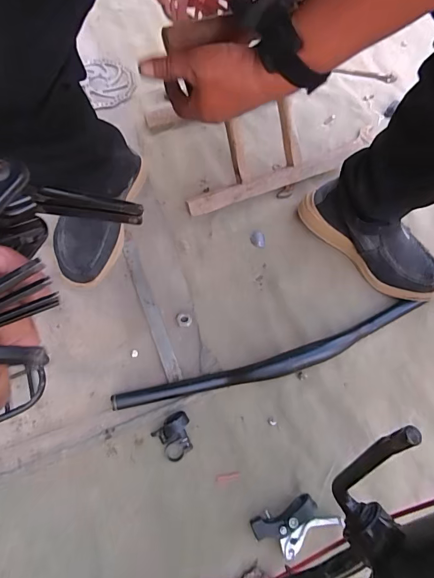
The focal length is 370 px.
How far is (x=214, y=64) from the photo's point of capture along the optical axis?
1.140 ft

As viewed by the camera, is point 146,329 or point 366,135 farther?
point 366,135

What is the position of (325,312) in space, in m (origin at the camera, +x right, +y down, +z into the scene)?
(0.170, 0.037, 0.582)

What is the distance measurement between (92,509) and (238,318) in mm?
322

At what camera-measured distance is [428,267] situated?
22.59 inches

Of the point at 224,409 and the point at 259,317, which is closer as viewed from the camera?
the point at 224,409

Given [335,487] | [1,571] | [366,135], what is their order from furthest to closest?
[366,135] > [1,571] > [335,487]

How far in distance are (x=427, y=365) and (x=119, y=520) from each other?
0.483m

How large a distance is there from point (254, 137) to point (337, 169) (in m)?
0.182

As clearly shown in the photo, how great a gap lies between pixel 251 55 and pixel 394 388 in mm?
474

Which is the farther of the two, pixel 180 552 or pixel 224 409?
pixel 224 409

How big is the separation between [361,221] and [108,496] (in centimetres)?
51.3

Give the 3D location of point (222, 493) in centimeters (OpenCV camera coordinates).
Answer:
(0.8, 26.4, 47.8)

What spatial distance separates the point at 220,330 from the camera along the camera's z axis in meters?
0.571

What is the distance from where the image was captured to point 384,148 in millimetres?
475

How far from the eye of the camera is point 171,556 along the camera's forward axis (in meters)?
0.442

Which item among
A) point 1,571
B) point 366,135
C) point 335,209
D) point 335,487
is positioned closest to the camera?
point 335,487

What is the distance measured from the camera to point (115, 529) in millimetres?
458

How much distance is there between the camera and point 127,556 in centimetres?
44.5

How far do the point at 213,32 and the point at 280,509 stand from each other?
560 millimetres

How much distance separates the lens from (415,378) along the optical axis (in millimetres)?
553

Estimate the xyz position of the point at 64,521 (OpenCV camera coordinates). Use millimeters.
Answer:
(-188, 288, 459)

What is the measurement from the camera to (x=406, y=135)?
42.7 cm
